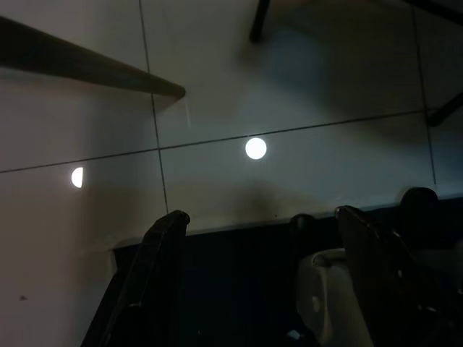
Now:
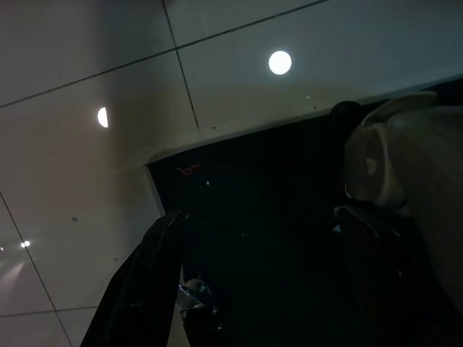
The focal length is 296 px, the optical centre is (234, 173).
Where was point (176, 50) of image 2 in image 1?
[159, 151]
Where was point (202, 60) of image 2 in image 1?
[181, 161]
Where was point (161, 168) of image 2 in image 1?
[126, 255]
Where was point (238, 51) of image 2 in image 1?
[213, 159]
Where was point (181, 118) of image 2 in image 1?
[153, 209]
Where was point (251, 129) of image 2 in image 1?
[217, 228]
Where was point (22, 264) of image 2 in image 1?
out of view
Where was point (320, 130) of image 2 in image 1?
[279, 236]
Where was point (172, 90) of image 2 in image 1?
[149, 183]
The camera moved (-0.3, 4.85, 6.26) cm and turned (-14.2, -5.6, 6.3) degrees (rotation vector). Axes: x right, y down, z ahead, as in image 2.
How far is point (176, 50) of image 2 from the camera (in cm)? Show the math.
Same point in image 1: (159, 151)
Lens distortion: small
Corrected for the turn = (159, 151) rotated by (14.2, 5.6, -6.3) degrees = (180, 83)
Disparity in y = 83 - 50 = 33 px
Pixels from centre = 83 - 173 = -90 px
Depth = (focal length * move down - pixels from centre * move ahead) / disparity = (296 * 4.85 - (-90) * 6.26) / 33 = (1435.6 - (-563.4)) / 33 = 1999 / 33 = 60.6 cm
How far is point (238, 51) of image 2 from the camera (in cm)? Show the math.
Same point in image 1: (213, 159)
Lens distortion: small
Corrected for the turn = (213, 159) rotated by (14.2, 5.6, -6.3) degrees = (236, 84)
Disparity in y = 84 - 51 = 33 px
Pixels from centre = 84 - 173 = -89 px
Depth = (focal length * move down - pixels from centre * move ahead) / disparity = (296 * 4.85 - (-89) * 6.26) / 33 = (1435.6 - (-557.14)) / 33 = 1992.74 / 33 = 60.4 cm
